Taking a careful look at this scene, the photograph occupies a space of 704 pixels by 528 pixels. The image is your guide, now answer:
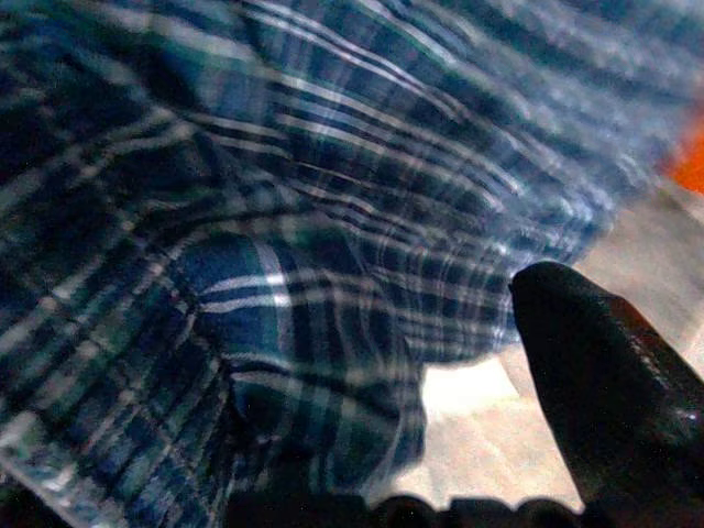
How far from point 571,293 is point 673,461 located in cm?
3.1

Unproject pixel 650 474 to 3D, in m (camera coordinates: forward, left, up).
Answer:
(0.063, -0.042, -0.031)

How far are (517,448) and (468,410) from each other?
0.090 metres

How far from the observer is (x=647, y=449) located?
0.209 ft

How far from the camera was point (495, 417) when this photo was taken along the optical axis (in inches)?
28.39

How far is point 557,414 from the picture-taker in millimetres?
83

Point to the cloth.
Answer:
(308, 221)

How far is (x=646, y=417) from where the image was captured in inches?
2.53

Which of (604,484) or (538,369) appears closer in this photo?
(604,484)

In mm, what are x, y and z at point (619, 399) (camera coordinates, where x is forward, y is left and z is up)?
(69, -41, -22)

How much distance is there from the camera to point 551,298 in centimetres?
8.7

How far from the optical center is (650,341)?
0.235 feet

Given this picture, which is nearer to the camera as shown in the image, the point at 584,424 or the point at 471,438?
the point at 584,424

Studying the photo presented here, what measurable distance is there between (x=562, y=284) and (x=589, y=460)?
3.2 cm

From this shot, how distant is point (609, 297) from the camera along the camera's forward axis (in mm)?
82

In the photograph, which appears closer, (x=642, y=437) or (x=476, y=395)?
(x=642, y=437)

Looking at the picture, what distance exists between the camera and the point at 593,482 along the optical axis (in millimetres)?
71

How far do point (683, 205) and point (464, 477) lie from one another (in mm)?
672
